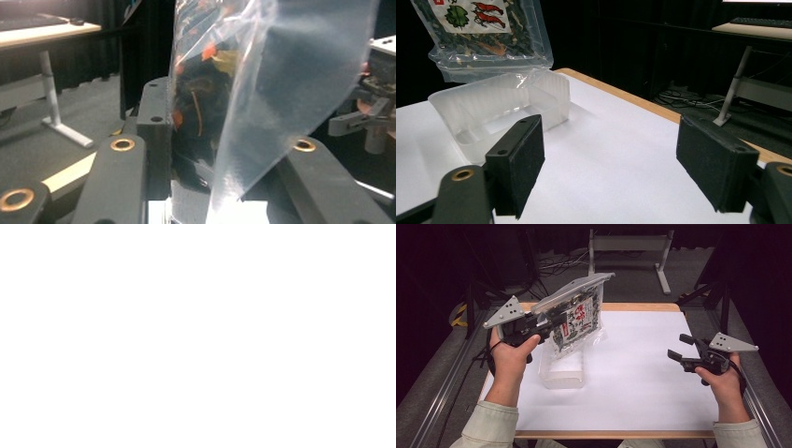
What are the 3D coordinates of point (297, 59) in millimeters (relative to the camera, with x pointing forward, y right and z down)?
(59, 20, -11)

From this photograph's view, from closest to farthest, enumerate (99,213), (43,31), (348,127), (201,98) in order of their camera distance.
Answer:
1. (99,213)
2. (201,98)
3. (348,127)
4. (43,31)

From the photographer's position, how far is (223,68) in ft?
0.244

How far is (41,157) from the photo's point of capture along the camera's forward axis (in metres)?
1.608

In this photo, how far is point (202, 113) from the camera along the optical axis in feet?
0.270

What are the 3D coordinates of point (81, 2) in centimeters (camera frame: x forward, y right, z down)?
(219.8, -95.5, -89.7)

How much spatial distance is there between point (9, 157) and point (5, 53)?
0.880m

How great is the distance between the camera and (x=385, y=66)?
371 millimetres

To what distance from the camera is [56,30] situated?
4.223 ft

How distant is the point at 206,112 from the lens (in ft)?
0.267

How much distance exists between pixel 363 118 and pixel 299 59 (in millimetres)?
347

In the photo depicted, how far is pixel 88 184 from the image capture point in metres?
0.061

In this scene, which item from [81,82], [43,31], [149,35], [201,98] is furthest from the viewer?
[81,82]

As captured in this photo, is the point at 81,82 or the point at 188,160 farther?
the point at 81,82

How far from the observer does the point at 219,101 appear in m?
0.078

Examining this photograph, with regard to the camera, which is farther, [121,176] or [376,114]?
[376,114]

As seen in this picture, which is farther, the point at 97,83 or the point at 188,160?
the point at 97,83

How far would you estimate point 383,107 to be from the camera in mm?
359

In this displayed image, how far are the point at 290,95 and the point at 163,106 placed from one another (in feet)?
0.147

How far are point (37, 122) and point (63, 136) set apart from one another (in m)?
0.322

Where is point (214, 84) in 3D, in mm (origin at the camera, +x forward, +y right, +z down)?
(78, 4, -7)

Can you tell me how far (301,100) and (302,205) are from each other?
0.076 feet

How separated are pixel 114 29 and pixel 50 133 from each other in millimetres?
937
